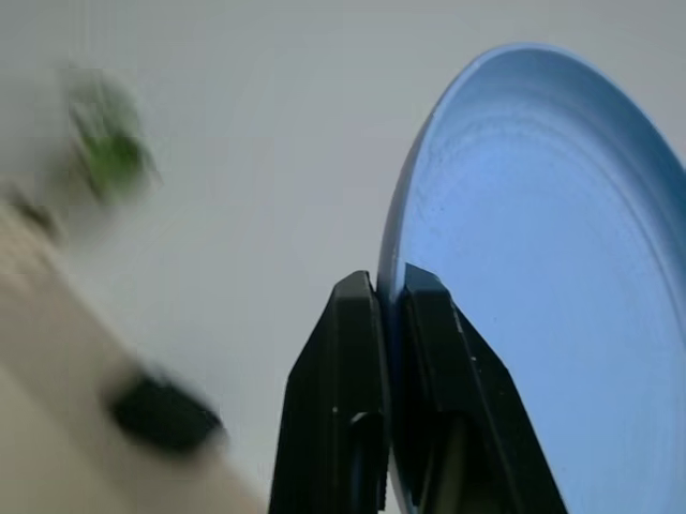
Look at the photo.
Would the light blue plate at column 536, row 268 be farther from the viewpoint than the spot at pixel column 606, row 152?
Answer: No.
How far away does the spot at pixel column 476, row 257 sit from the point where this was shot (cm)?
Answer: 13.3 centimetres or so.
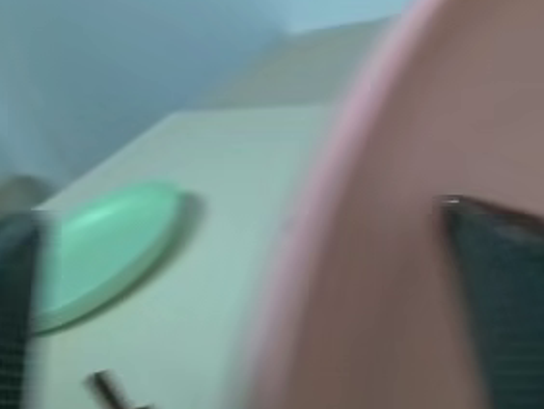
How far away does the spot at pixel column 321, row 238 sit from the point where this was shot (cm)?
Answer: 8.3 centimetres or so.
